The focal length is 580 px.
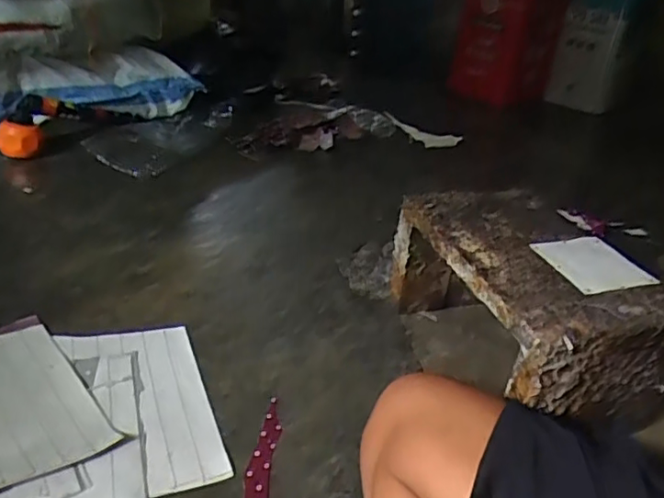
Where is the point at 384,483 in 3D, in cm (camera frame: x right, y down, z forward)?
(4.2, 18.6, 46.1)

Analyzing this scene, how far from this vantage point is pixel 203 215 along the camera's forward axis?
106.2 cm

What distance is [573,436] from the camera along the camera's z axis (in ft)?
1.40

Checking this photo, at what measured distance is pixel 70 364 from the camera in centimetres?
68.1

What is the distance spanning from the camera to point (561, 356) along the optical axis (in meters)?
0.53

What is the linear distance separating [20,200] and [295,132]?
0.59 m

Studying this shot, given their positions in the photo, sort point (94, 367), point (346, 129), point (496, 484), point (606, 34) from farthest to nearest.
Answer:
point (606, 34)
point (346, 129)
point (94, 367)
point (496, 484)

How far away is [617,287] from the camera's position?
615mm

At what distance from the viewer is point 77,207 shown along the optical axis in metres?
1.05

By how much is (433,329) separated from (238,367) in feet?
0.90

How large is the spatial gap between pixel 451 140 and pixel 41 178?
96.6 cm

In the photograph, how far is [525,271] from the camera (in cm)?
62.8

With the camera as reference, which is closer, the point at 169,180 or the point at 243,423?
the point at 243,423

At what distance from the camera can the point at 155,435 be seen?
60.3 centimetres

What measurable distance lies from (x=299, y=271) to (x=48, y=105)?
656mm

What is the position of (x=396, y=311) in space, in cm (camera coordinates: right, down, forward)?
(9.2, 9.0, 82.9)

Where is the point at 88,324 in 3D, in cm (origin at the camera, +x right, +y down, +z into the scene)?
(-30.9, 9.6, 75.1)

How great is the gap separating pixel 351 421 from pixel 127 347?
0.29 metres

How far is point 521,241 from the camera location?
68.7cm

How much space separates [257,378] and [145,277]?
275mm

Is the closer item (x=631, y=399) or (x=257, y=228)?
(x=631, y=399)

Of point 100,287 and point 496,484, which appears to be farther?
point 100,287

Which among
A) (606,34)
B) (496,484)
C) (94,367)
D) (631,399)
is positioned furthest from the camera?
(606,34)
